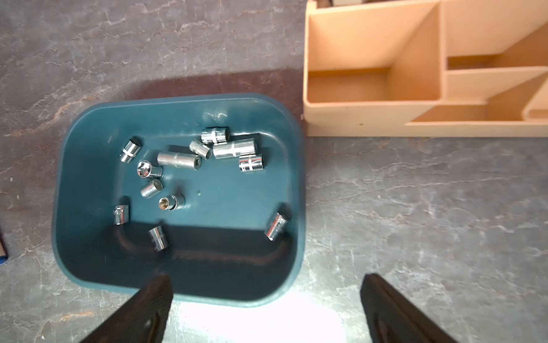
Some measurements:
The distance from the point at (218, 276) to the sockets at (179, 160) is 125mm.
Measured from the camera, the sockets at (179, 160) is 233mm away.
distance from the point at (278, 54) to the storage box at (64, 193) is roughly 270mm
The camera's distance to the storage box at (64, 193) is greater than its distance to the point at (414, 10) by 58mm.
